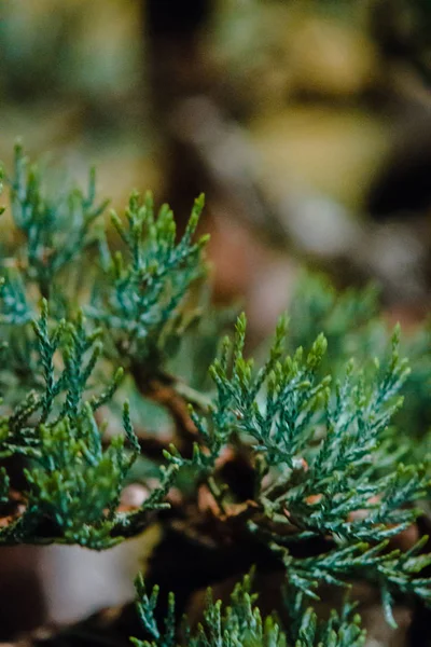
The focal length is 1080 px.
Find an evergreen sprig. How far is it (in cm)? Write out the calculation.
Location: (148, 281)
Endpoints: (135, 370), (163, 206)
Apparent size = sqrt((163 - 135)^2 + (370 - 206)^2) = 166 px
True size ≈ 5.0 cm
Distance from the camera = focal length * true size / apparent size = 1080 * 5.0 / 166 = 32.5 cm
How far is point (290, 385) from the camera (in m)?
0.281
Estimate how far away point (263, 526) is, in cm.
30.4
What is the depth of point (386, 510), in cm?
29.2
